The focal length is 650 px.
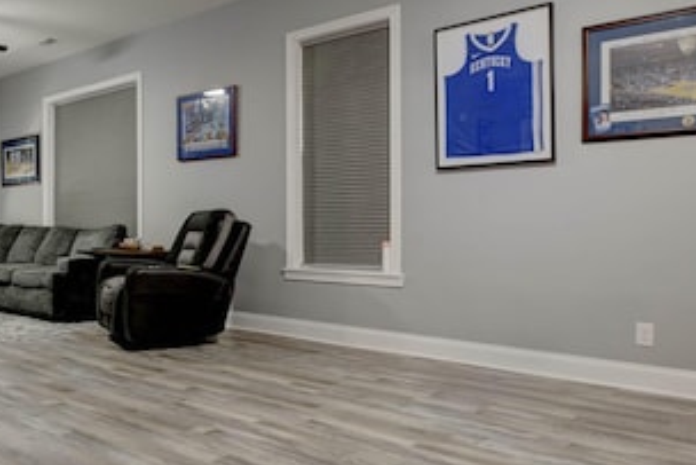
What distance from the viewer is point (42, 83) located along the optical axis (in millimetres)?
7554

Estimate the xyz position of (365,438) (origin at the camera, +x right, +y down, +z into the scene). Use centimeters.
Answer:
(5, 87, 282)

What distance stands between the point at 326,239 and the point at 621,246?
7.23 feet

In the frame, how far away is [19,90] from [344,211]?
5236mm

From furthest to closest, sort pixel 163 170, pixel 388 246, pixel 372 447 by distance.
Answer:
pixel 163 170
pixel 388 246
pixel 372 447

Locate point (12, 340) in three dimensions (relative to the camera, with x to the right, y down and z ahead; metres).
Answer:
(-2.64, 0.85, 4.77)

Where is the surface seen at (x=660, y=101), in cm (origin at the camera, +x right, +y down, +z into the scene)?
(164, -71, 385)

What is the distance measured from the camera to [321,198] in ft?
17.7

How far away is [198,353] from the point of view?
4562 mm

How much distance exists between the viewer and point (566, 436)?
3.00 m

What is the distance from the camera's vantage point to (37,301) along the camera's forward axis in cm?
588

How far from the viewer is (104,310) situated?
476 cm

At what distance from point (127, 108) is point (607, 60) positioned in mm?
4849

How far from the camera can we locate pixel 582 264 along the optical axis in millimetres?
4101

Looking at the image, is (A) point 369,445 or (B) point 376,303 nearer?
(A) point 369,445

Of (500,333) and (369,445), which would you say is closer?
(369,445)

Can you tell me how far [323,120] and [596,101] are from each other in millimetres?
2092

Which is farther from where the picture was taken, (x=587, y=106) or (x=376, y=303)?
(x=376, y=303)

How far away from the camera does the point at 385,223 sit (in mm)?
5024

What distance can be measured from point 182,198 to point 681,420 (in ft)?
14.5

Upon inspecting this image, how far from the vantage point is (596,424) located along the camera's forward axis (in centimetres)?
320

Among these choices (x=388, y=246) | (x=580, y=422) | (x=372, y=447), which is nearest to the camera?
(x=372, y=447)

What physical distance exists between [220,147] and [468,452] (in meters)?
3.83
